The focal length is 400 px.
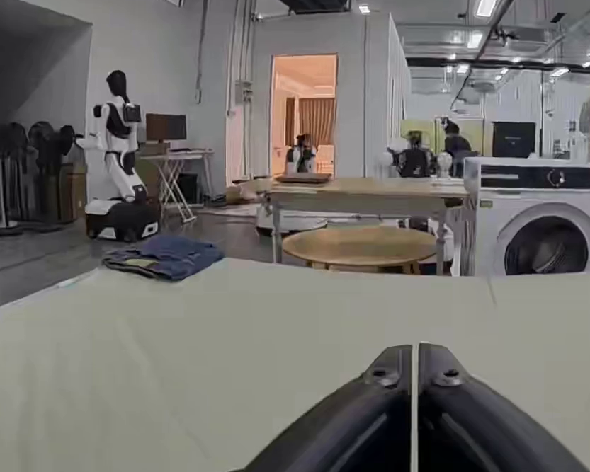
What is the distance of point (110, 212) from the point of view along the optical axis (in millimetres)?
3506

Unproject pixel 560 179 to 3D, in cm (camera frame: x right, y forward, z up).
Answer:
(95.7, 123.3, 18.6)

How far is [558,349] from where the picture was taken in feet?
1.808

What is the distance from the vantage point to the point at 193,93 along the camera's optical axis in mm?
6101

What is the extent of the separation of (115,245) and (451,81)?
23.223 ft

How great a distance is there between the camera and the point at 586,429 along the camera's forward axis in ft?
1.178

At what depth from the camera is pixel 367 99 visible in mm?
6093

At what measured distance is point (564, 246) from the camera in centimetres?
132.6

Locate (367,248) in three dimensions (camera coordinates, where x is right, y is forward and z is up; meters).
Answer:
(0.332, 1.843, -0.061)

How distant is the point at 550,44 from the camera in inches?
260.65

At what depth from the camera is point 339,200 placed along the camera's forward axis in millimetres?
1613

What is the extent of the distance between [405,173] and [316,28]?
441.4 centimetres

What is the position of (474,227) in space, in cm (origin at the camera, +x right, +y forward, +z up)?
(66.1, 139.4, 2.0)

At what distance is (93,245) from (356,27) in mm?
5034

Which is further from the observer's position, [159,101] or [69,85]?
[159,101]

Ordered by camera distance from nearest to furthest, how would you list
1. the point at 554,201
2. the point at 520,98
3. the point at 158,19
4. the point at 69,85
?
the point at 554,201
the point at 69,85
the point at 158,19
the point at 520,98

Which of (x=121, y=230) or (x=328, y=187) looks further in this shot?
(x=121, y=230)

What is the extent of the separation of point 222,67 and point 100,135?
10.160 feet

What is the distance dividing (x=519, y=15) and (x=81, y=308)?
949.1 cm

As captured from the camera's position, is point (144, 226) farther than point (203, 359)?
Yes

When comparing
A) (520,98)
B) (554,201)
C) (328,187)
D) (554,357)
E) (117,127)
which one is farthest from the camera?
(520,98)

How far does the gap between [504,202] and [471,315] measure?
29.96 inches

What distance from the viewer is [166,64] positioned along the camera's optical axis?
561.9 centimetres
